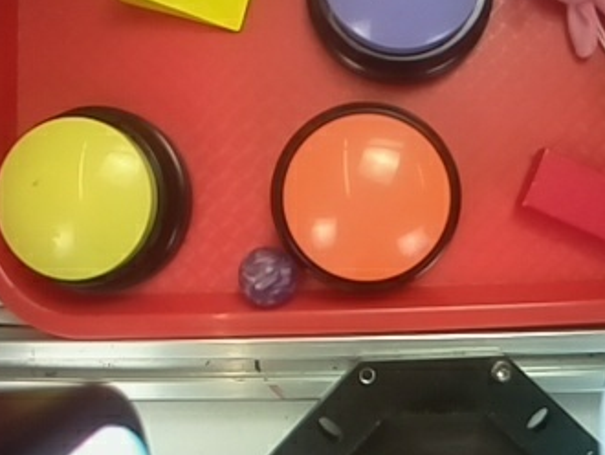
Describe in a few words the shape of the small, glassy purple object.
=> Round, like a ball
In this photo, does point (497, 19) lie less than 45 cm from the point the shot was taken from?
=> yes
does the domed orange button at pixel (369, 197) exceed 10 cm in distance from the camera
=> yes
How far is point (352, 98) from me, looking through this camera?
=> approx. 29.0 cm
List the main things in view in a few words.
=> Three domed buttons, purple ball, red block, yellow object, pink object, tray
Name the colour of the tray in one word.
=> Red
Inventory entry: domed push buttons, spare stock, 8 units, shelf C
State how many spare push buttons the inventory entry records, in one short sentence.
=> The entry records 8 units.
